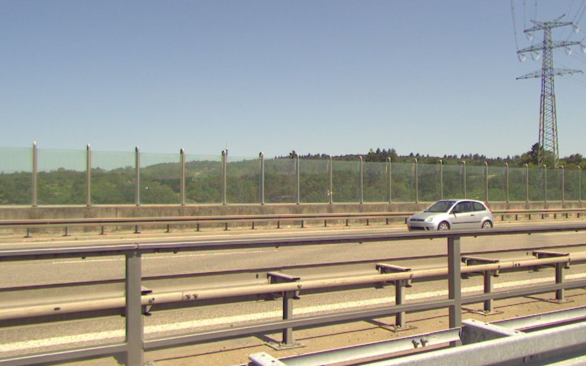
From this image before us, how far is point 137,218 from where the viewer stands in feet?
71.7

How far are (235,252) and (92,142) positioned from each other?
11.6 m

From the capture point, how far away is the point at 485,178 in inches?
1327

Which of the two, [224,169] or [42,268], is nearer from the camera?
[42,268]

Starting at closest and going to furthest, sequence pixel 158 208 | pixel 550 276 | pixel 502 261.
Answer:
pixel 502 261 < pixel 550 276 < pixel 158 208

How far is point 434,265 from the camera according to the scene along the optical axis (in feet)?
19.8

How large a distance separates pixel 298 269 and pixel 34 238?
42.3 feet

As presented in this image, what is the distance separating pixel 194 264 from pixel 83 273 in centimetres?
222

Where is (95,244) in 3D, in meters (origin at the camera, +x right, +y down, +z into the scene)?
(-6.00, 1.81, 16.22)

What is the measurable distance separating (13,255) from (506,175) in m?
30.3

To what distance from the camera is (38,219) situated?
2011 centimetres

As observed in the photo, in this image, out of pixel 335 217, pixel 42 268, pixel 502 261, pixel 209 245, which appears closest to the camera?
pixel 502 261

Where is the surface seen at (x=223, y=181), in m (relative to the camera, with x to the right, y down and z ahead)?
(-3.29, -0.08, 25.15)

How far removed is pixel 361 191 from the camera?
28861mm

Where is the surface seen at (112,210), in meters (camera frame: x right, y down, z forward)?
(-7.65, 1.14, 22.50)

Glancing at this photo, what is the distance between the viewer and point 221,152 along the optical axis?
992 inches

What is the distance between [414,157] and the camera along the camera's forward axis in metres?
30.8

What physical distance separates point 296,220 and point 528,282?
1877 centimetres

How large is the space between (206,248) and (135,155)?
982 centimetres

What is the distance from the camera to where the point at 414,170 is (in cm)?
3066

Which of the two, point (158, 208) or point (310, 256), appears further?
point (158, 208)

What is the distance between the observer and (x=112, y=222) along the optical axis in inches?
886
